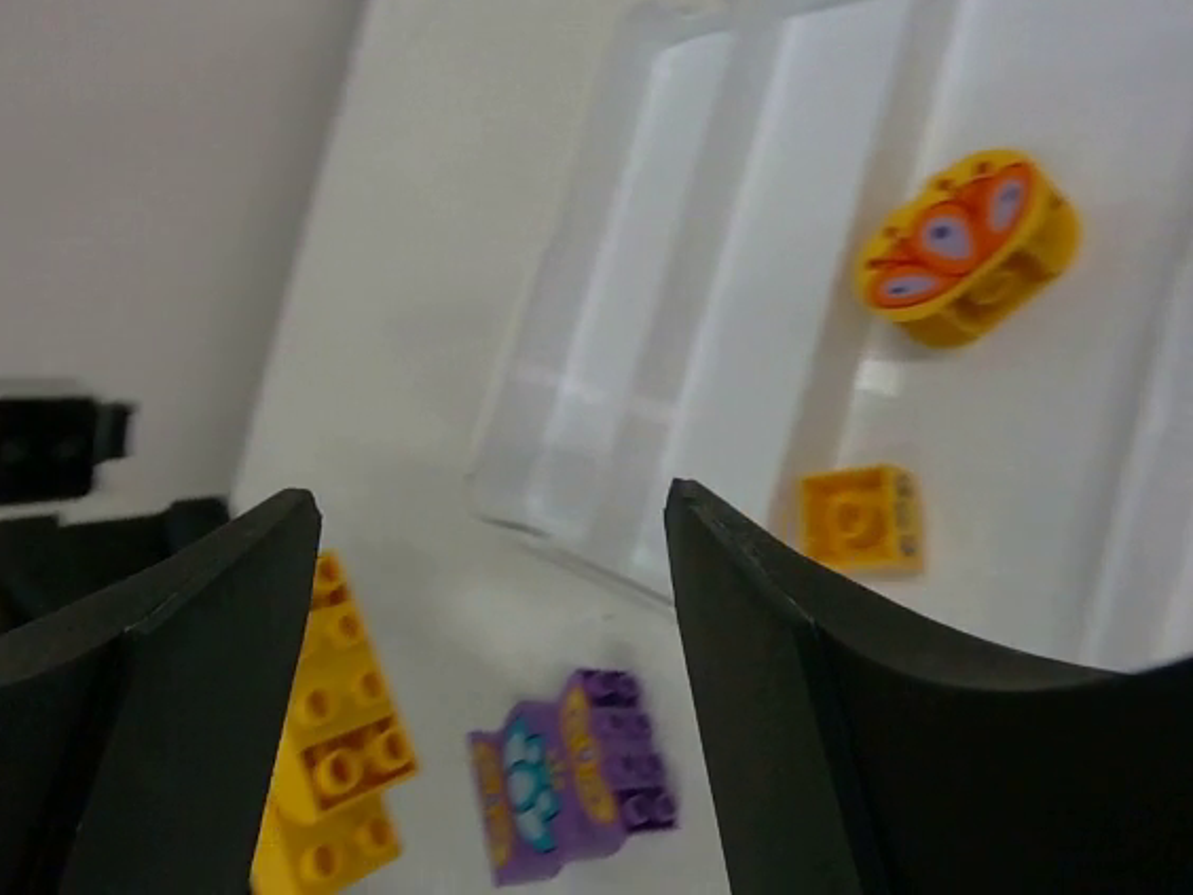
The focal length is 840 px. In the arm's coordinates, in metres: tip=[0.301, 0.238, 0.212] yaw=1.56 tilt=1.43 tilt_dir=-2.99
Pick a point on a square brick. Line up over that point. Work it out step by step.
Square brick: at (864, 517)
Going straight down, the gripper lands at: (954, 633)
Error right in the image ≈ -0.009 m
Error up in the image ≈ 0.035 m
Image right, in the arm's axes = (cos(yaw), sin(yaw)) = (cos(1.56), sin(1.56)) = (0.011, 1.000)
Image up, in the arm's axes = (-sin(yaw), cos(yaw)) = (-1.000, 0.011)
Move = error right * image right + error up * image up = -0.009 * (0.011, 1.000) + 0.035 * (-1.000, 0.011) = (-0.035, -0.009) m
Target = tip + move = (0.301, 0.238) + (-0.035, -0.009) = (0.266, 0.229) m
Distance to move = sqrt((-0.035)^2 + (-0.009)^2) = 0.036 m
Lined up before the move (within 0.02 m)? 0.036 >= 0.02, so no
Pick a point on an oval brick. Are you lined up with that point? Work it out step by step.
Oval brick: at (963, 244)
Going straight down, the gripper lands at: (954, 633)
Error right in the image ≈ 0.046 m
Error up in the image ≈ 0.105 m
Image right, in the arm's axes = (cos(yaw), sin(yaw)) = (cos(1.56), sin(1.56)) = (0.011, 1.000)
Image up, in the arm's axes = (-sin(yaw), cos(yaw)) = (-1.000, 0.011)
Move = error right * image right + error up * image up = 0.046 * (0.011, 1.000) + 0.105 * (-1.000, 0.011) = (-0.104, 0.047) m
Target = tip + move = (0.301, 0.238) + (-0.104, 0.047) = (0.197, 0.285) m
Distance to move = sqrt((-0.104)^2 + 0.047^2) = 0.114 m
Lined up (within 0.02 m)? 0.114 >= 0.02, so no
